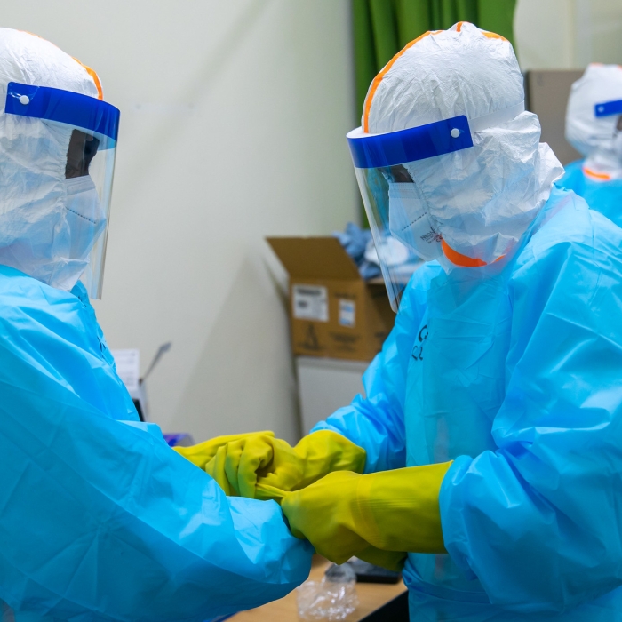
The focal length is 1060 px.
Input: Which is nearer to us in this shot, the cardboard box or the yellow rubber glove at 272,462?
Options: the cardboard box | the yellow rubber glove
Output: the yellow rubber glove
